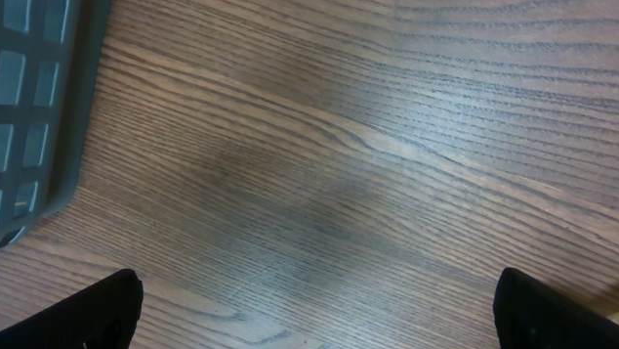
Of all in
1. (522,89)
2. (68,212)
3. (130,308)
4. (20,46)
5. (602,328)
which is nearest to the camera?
(602,328)

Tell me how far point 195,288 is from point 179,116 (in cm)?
13.1

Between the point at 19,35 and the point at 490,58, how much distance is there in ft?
0.86

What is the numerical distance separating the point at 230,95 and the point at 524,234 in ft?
0.73

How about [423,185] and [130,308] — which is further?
[423,185]

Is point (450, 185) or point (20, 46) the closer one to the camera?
point (20, 46)

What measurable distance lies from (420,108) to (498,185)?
0.07m

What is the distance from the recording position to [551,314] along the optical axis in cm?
6.8

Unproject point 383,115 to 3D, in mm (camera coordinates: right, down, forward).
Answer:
(49, -39, 212)

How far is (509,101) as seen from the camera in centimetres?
20.3

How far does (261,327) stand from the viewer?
0.795 ft

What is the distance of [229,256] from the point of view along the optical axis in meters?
0.24

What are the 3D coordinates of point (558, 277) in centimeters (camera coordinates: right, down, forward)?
(17.1, 7.0, 21.3)

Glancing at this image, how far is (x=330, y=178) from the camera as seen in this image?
22.1 cm

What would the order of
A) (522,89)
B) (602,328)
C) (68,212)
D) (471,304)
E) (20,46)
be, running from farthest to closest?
(68,212) → (471,304) → (522,89) → (20,46) → (602,328)

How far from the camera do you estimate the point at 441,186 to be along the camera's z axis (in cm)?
21.4

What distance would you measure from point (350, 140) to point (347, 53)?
5.7 centimetres

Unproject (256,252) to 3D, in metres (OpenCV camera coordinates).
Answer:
(-0.039, 0.058, 0.235)

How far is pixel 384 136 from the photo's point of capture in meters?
0.21

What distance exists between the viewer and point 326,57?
0.693 feet

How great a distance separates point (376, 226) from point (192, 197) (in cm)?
13.5

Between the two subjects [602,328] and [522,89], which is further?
[522,89]

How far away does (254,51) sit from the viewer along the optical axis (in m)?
0.22
